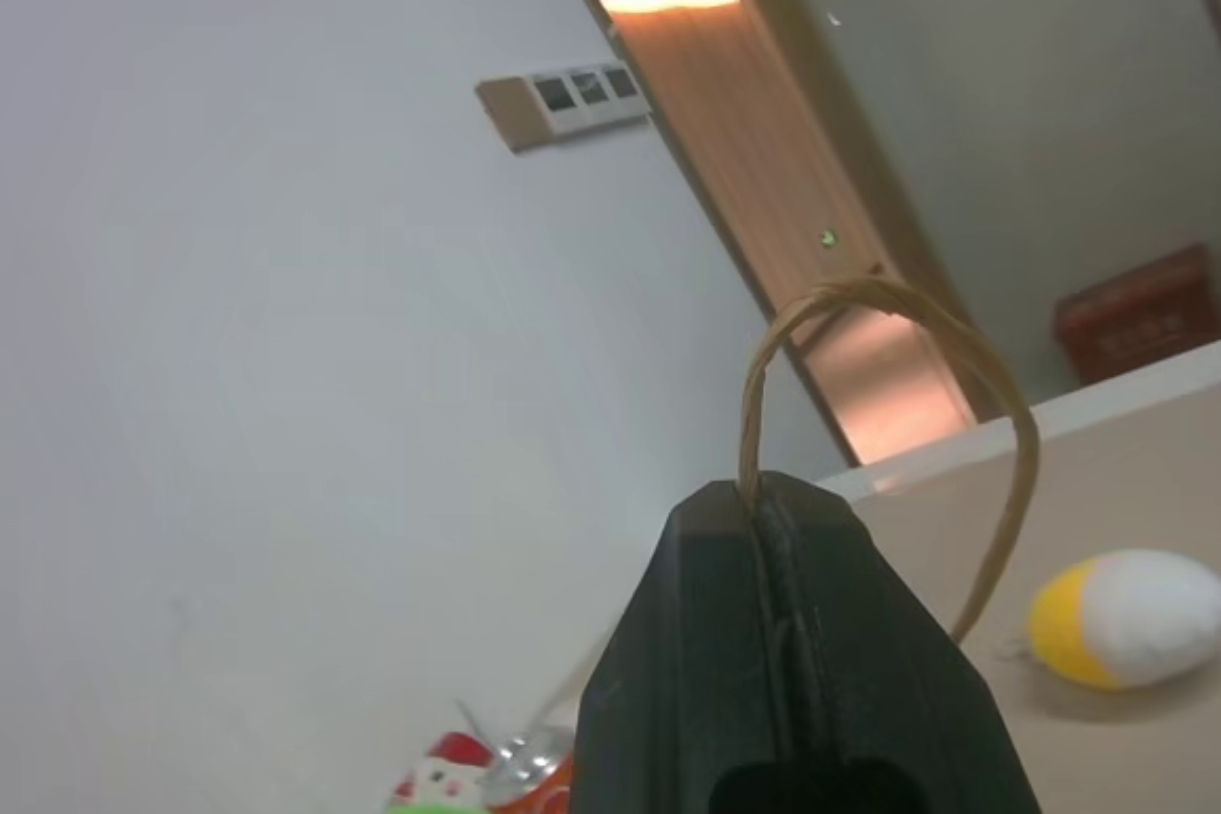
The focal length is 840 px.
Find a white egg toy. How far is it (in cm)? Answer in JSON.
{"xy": [1131, 618], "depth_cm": 37.5}
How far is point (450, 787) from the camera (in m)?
0.565
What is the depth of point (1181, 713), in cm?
35.9
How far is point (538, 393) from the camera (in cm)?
90.4
